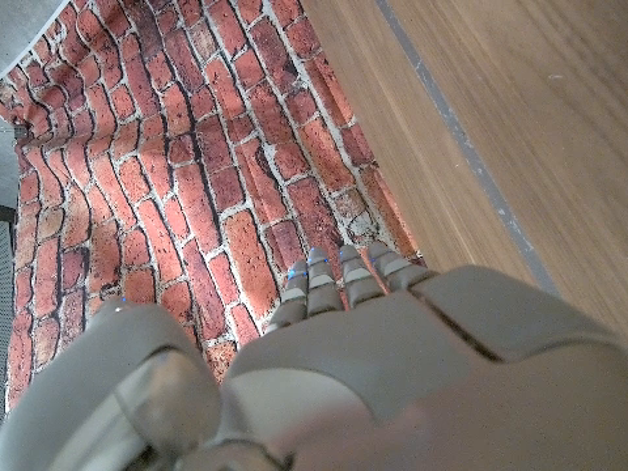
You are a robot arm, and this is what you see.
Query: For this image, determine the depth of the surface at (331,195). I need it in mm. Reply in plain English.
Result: The distance from the camera to the surface at (331,195) is 569 mm.
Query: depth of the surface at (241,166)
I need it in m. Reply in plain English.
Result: In camera coordinates, the surface at (241,166) has a depth of 0.595 m.
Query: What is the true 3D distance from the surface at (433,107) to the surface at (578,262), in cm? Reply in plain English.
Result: The vector from the surface at (433,107) to the surface at (578,262) has a length of 17.9 cm.
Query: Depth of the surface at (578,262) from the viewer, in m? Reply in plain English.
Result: The surface at (578,262) sits 0.227 m from the camera.
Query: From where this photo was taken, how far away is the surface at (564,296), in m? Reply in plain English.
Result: The distance from the camera to the surface at (564,296) is 0.254 m.
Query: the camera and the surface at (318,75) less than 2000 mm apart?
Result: yes
